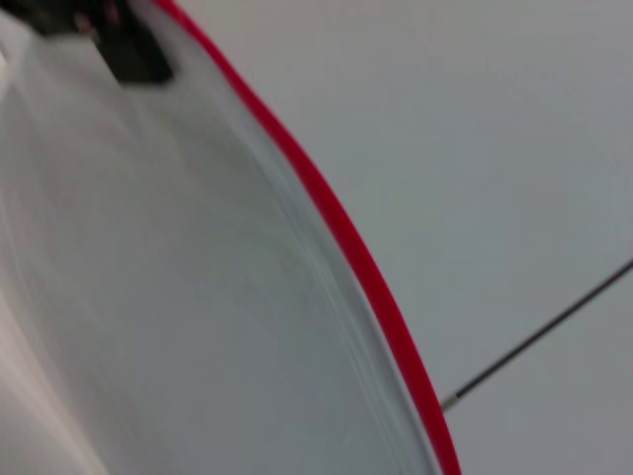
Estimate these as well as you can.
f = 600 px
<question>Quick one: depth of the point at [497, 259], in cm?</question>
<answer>Approximately 31.5cm.</answer>
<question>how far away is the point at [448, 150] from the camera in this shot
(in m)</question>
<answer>Approximately 0.329m.</answer>
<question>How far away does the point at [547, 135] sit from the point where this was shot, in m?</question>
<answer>Approximately 0.310m.</answer>
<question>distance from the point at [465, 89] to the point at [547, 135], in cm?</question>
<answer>Approximately 5.0cm.</answer>
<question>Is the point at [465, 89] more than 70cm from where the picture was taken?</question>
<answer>No.</answer>
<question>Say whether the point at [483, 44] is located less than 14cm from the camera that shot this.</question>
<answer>No.</answer>
